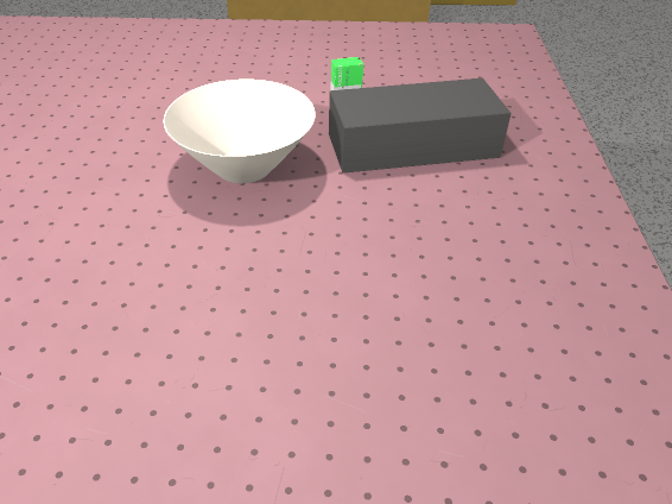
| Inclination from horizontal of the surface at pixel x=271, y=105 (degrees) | 54 |
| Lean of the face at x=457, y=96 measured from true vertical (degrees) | 90 |
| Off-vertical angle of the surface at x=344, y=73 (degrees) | 0 |
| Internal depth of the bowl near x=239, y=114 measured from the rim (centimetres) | 5.8 |
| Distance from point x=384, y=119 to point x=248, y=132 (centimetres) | 14.5 |
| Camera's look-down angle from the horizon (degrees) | 42 |
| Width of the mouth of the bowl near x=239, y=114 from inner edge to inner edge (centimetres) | 14.2 |
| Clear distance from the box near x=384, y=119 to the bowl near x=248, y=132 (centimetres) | 2.6 |
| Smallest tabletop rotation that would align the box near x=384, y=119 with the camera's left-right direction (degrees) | 11 |
